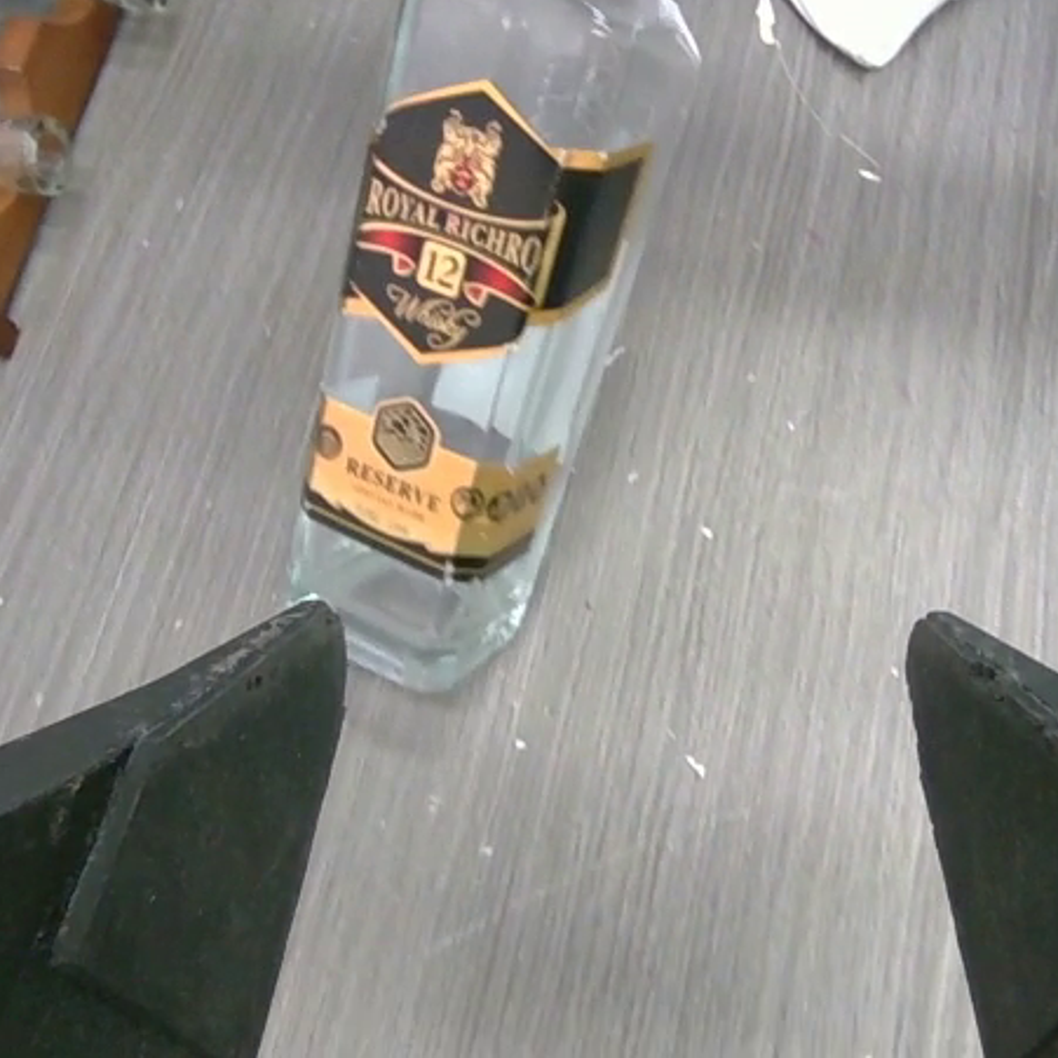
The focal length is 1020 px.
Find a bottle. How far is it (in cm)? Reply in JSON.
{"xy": [545, 66], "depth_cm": 23.5}
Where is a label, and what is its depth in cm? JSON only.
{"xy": [421, 500], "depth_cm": 27.8}
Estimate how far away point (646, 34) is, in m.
0.24
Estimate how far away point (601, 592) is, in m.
0.35
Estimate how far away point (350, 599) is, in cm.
31.0
